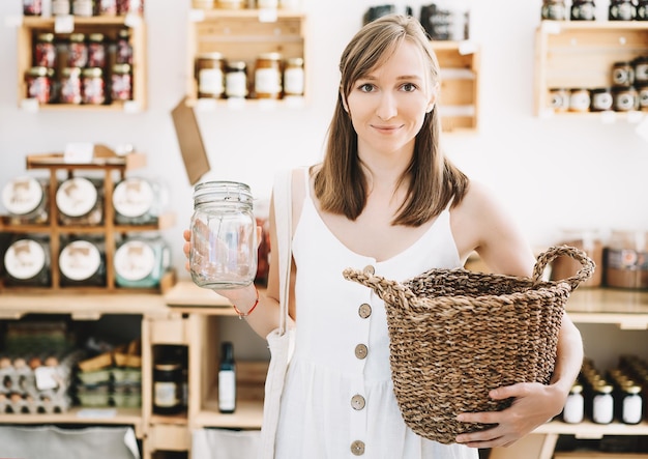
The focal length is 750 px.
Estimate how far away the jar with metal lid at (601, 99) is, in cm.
276.0
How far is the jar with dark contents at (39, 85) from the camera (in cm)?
282.6
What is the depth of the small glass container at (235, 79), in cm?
277.0
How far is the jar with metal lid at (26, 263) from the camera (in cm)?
278.5
